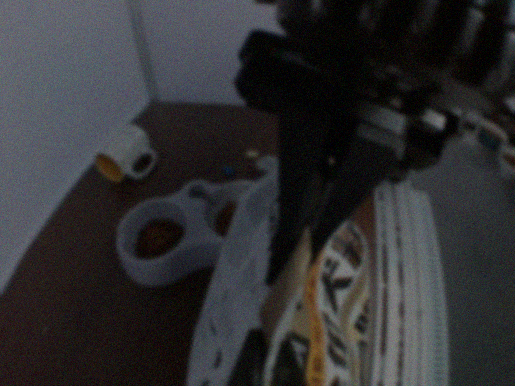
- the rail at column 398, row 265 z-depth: 0.421 meters.
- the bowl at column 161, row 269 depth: 0.381 meters.
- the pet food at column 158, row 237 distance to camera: 0.438 meters.
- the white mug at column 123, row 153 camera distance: 0.535 meters.
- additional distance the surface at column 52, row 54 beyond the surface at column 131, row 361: 0.121 meters.
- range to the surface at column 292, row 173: 0.101 meters.
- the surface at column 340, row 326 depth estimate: 0.188 meters.
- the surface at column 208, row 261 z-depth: 0.418 meters.
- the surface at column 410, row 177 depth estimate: 0.563 meters.
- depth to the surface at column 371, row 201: 0.520 meters.
